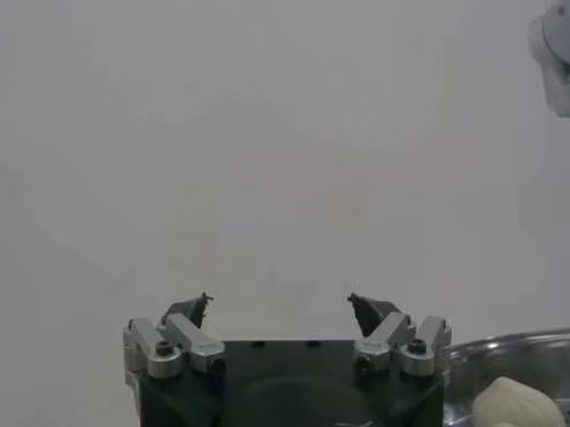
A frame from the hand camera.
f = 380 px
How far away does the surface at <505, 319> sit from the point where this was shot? About 24.7 inches from the camera.
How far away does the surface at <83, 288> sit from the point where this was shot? About 22.6 inches from the camera.
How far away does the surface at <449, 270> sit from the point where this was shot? About 24.5 inches from the camera.
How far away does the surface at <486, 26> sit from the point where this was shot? About 25.4 inches from the camera.
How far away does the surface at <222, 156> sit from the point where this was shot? About 23.8 inches from the camera.
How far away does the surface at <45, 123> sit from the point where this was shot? About 22.4 inches from the camera.
